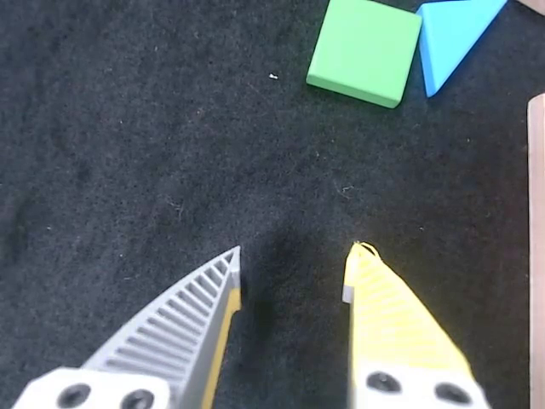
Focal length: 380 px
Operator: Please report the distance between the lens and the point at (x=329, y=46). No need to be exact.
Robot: Roughly 0.14 m from the viewpoint.
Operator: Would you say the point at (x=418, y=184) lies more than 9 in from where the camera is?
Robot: no
